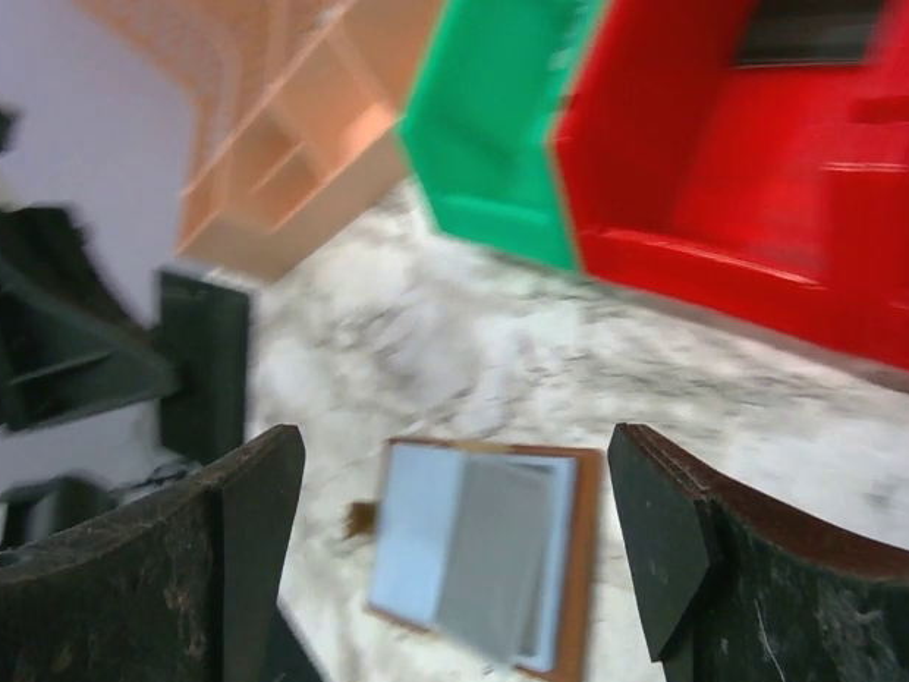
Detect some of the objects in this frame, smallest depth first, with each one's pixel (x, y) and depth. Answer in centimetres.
1. green bin: [475, 129], 35.6 cm
2. beige bin: [298, 104], 47.1 cm

